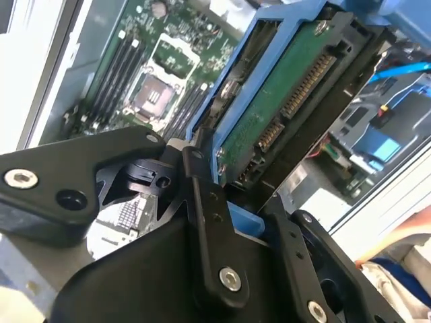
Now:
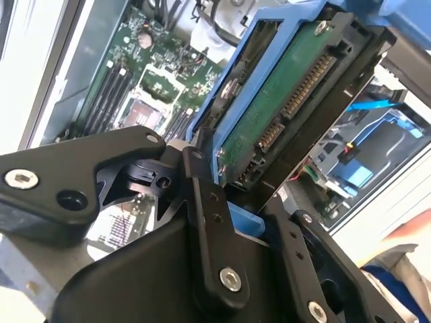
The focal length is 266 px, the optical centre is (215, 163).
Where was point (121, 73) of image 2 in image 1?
[133, 44]
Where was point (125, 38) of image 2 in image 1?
[138, 8]
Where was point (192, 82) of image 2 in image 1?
[207, 56]
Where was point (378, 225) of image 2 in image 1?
[393, 211]
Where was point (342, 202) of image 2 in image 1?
[365, 179]
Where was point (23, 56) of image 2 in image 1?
[31, 28]
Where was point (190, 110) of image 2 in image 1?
[205, 85]
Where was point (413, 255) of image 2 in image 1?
[423, 247]
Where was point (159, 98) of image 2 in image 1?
[173, 73]
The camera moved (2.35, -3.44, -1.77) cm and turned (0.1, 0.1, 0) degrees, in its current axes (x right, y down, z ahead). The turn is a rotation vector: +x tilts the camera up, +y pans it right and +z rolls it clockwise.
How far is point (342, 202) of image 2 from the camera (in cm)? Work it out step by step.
In image 1: (365, 179)
Lens distortion: small
Corrected for the turn = (365, 179) rotated by (-0.1, -0.1, 0) degrees = (364, 179)
Disparity in y = 179 − 202 = -23 px
Pixels from centre = 179 − 163 = 16 px
Depth = (focal length × move down − pixels from centre × move ahead) ÷ disparity = (266 × (-3.44) − 16 × (-1.77)) ÷ (-23) = (-915.04 − (-28.32)) ÷ (-23) = -886.72 ÷ (-23) = 38.6 cm
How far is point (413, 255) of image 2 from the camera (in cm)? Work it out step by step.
In image 1: (423, 247)
Lens distortion: small
Corrected for the turn = (423, 247) rotated by (-0.1, -0.1, 0) degrees = (422, 247)
Disparity in x = 422 − 413 = 9 px, too small to triangulate
Depth by eye ≈ 105.8 cm
